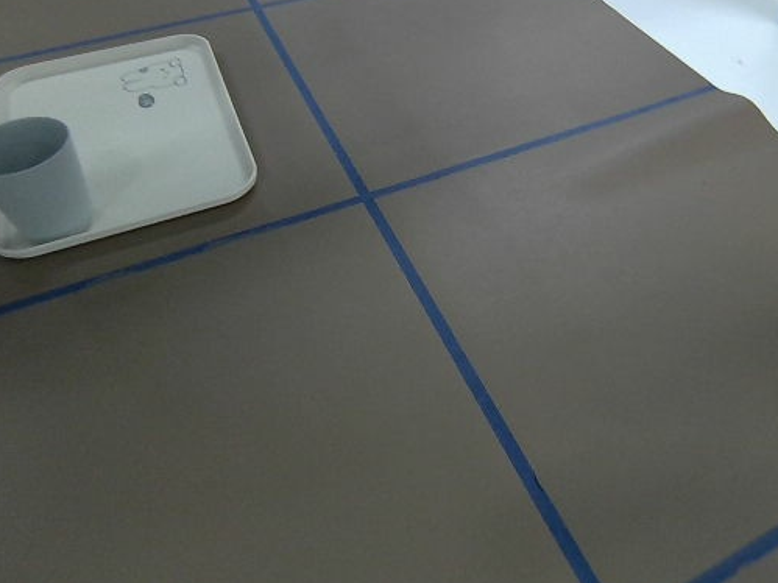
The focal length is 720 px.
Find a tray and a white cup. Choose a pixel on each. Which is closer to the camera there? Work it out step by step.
Tray: pixel (145, 108), depth ~ 74.5 cm
White cup: pixel (39, 183), depth ~ 55.2 cm
Compare the depths: 55.2 < 74.5
Answer: white cup
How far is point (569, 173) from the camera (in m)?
0.672
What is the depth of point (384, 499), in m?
0.443
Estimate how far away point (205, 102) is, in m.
0.753
